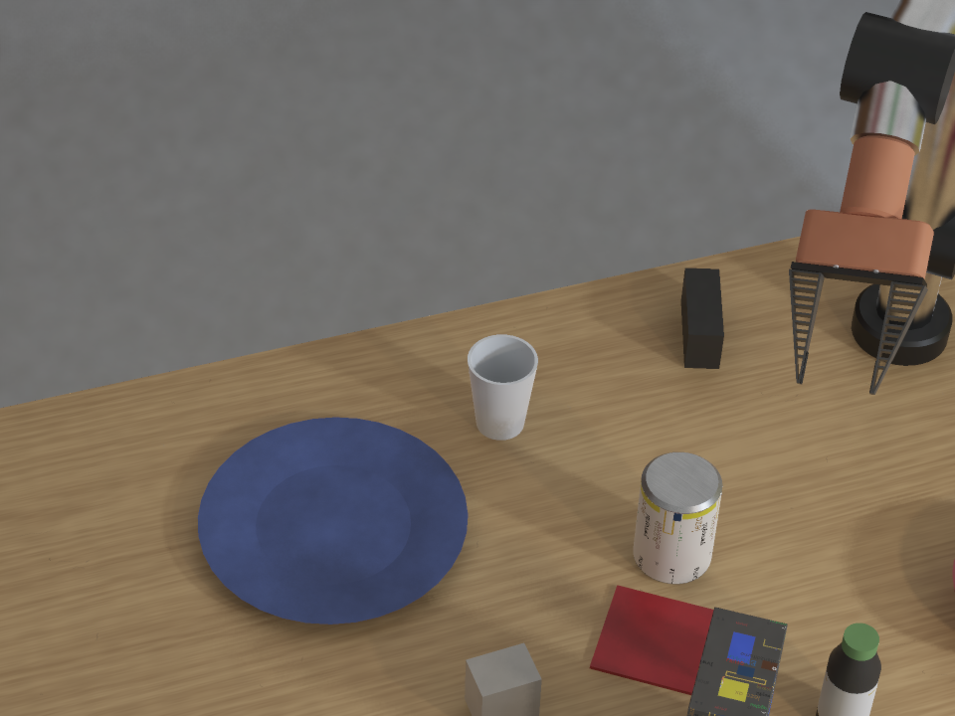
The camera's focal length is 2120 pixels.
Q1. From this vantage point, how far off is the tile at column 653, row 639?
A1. 1.92 m.

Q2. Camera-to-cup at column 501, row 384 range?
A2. 2.03 m.

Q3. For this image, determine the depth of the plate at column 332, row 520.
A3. 2.01 m.

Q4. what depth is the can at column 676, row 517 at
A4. 1.90 m.

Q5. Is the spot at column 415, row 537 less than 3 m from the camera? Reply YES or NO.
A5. YES.

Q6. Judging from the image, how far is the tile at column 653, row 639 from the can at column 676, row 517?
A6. 0.12 m.

